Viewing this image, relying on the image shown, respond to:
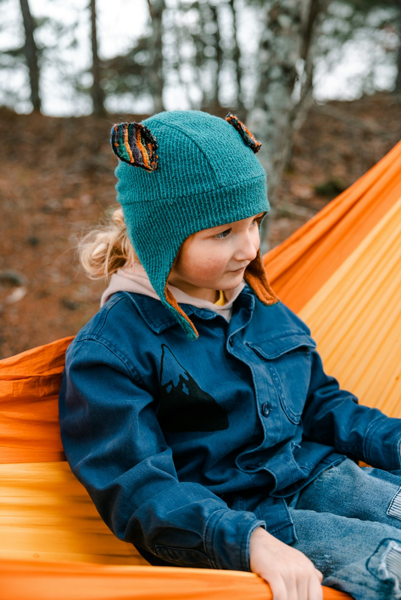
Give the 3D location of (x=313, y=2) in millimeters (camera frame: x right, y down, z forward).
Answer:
(774, -2036, 3555)

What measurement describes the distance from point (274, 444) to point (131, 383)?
1.30ft

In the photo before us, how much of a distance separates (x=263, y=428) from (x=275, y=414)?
2.2 inches

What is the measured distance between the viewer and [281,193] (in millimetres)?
5496

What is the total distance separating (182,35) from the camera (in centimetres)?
632

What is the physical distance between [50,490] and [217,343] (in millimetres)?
541

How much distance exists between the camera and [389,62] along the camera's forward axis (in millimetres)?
9141

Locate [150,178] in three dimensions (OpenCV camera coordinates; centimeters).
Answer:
(-11, -27, 117)

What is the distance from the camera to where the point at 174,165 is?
1.14 m

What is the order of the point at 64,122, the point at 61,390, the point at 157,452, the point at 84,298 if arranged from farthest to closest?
the point at 64,122 > the point at 84,298 > the point at 61,390 > the point at 157,452

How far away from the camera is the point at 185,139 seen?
1150 mm

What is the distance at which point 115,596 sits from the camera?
0.79 m

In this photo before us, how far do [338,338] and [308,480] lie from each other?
0.59 meters

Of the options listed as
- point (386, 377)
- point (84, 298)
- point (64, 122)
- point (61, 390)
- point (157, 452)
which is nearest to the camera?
point (157, 452)

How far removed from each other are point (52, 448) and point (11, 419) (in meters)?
0.13

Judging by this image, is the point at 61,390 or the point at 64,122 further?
the point at 64,122

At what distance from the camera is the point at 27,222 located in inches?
197

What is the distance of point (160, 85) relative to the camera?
4543mm

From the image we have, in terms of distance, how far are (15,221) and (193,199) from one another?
428 cm

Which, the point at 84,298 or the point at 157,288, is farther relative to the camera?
the point at 84,298

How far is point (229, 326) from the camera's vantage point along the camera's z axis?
137cm

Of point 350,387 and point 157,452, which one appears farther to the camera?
point 350,387

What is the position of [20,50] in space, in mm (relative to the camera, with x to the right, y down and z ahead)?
(-2742, -3809, 7930)
